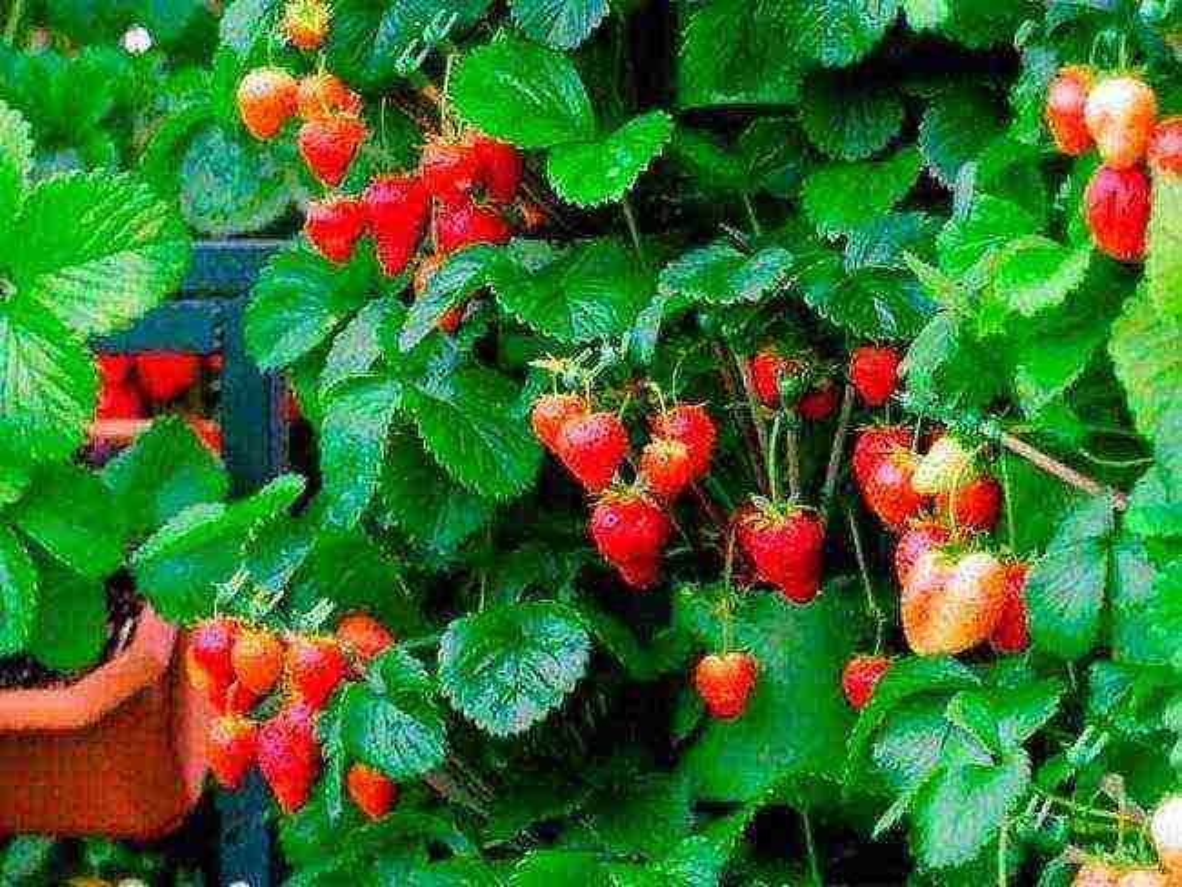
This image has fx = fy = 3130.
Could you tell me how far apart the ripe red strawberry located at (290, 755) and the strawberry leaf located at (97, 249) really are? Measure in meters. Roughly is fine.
~0.23 meters
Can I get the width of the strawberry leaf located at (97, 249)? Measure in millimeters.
~64 millimeters
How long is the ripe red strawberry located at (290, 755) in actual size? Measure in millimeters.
~40 millimeters
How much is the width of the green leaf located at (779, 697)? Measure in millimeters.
~77 millimeters
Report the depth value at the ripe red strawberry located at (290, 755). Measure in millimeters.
~1160 millimeters
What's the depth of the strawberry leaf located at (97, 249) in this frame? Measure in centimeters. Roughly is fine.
~125 centimeters
